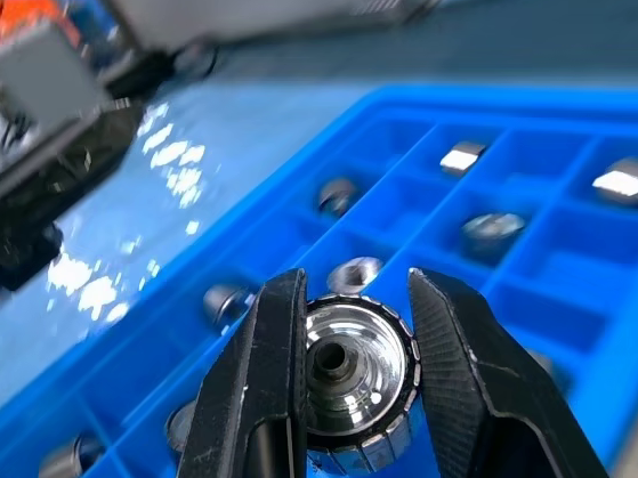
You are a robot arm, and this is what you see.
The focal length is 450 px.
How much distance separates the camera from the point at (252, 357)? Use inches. 3 in
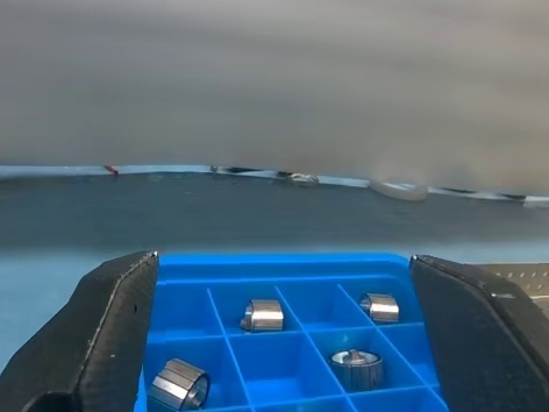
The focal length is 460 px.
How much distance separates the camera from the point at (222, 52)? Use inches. 24 in
